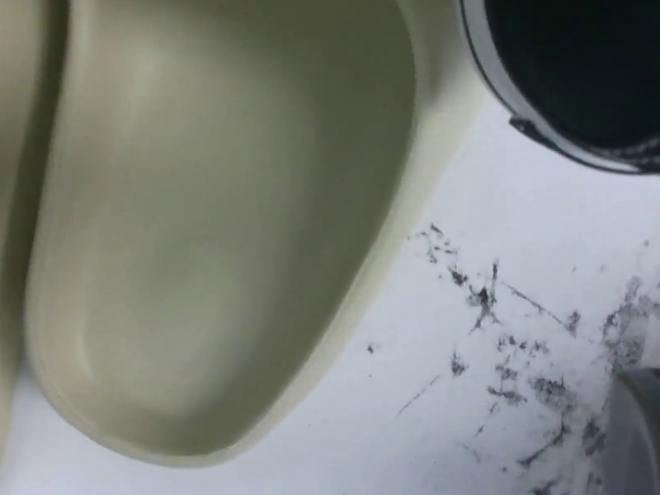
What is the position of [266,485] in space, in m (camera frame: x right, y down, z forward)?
(-0.021, 0.077, 0.244)

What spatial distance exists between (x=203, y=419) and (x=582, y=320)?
118mm

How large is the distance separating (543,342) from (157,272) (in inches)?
4.66

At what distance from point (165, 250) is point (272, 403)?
0.051 meters

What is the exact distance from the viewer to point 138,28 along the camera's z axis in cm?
17.9

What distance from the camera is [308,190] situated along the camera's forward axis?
199mm

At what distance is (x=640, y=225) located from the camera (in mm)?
224

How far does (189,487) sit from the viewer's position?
9.67 inches

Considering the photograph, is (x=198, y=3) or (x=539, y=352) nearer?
(x=198, y=3)

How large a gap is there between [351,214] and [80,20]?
0.254ft

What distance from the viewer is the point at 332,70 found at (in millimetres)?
182

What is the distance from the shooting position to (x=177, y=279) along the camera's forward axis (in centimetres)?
21.0

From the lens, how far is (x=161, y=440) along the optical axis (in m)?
0.216

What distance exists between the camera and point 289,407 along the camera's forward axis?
20.2 centimetres

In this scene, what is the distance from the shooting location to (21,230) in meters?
0.195

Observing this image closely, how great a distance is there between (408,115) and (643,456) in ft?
0.302

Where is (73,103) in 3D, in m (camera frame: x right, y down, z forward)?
(-0.060, -0.034, 0.178)

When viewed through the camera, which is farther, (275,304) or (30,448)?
(30,448)

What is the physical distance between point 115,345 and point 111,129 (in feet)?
0.206

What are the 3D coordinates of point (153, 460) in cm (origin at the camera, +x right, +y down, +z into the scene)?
(-5.0, 6.1, 21.5)

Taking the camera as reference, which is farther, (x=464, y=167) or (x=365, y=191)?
(x=464, y=167)
